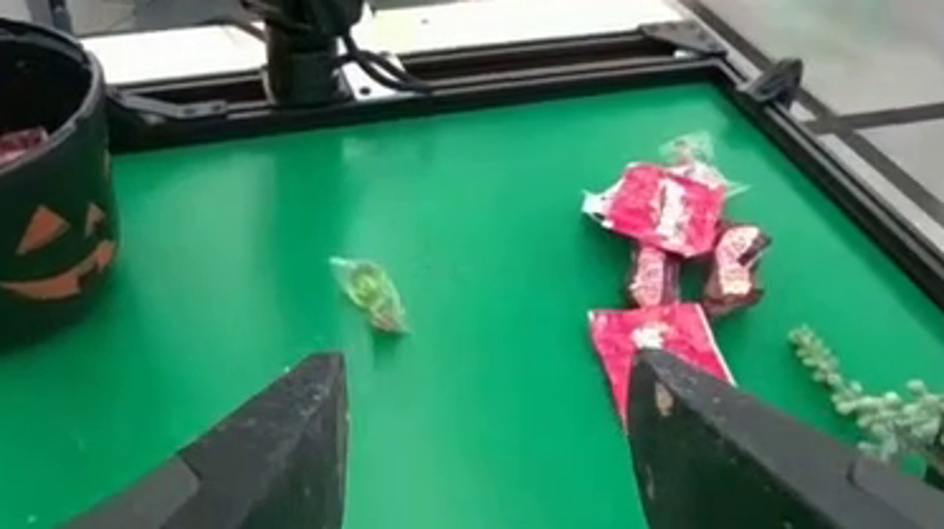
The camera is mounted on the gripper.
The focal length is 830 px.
Estimate the camera's range to the bright red candy packet at pixel (x=659, y=208).
A. 119 cm
B. 25 cm
C. 54 cm
D. 11 cm
C
Is the bright red candy packet at pixel (x=659, y=208) small enough across to fit a 4 cm opening?
A. No
B. Yes
A
